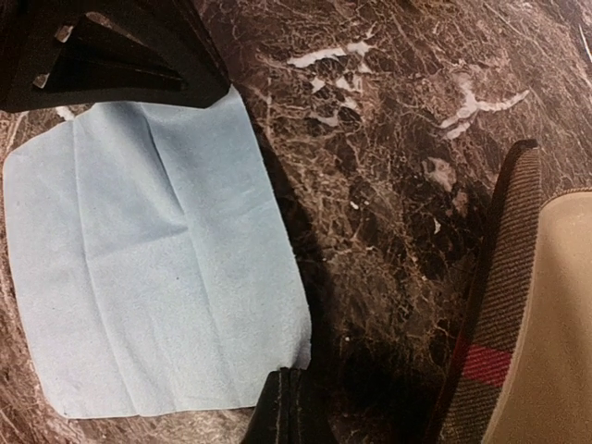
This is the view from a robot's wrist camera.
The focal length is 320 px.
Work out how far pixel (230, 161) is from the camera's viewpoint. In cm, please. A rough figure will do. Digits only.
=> 12
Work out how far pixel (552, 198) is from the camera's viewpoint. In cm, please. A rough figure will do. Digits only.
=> 12
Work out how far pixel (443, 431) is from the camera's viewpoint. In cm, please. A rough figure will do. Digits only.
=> 6
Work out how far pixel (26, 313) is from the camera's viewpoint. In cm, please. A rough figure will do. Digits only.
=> 11
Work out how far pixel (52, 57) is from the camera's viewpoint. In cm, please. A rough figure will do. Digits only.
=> 6
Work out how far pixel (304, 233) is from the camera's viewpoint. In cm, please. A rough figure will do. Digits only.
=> 12
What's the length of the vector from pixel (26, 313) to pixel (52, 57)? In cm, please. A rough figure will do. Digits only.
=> 12
